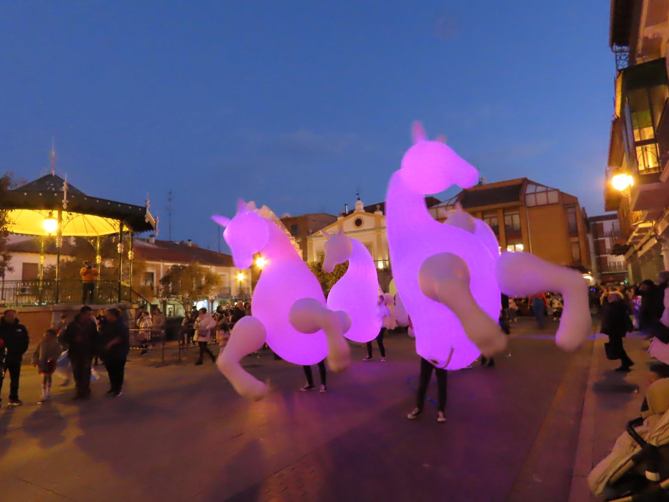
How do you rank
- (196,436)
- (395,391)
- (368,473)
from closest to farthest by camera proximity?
(368,473)
(196,436)
(395,391)

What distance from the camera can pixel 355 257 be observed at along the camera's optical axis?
383 cm

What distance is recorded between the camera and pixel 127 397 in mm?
7702

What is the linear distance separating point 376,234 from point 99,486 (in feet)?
105

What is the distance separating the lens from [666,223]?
449 inches

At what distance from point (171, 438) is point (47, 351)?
4.40 metres

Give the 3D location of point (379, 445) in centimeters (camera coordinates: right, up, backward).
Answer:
(50, -217, -467)

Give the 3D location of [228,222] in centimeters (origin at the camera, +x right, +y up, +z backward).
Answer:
(-95, 26, -373)

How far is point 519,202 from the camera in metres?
32.6

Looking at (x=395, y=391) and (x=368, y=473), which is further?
(x=395, y=391)

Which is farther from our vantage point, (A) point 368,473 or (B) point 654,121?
(B) point 654,121

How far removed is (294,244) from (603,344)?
36.7 feet

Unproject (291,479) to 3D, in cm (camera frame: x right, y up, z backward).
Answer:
(-40, -211, -387)

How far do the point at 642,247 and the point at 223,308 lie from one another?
19832 millimetres

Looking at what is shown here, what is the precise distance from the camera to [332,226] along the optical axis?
119 feet

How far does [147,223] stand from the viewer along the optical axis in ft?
55.7

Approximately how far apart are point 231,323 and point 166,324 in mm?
4229

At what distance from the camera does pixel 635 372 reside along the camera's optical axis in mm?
8128

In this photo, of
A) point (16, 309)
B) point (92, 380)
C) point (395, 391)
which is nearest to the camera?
point (395, 391)

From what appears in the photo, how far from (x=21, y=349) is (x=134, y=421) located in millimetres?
3112

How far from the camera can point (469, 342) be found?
2.82 metres

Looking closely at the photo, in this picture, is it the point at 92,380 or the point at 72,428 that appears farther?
the point at 92,380

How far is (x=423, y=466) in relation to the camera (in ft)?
13.3
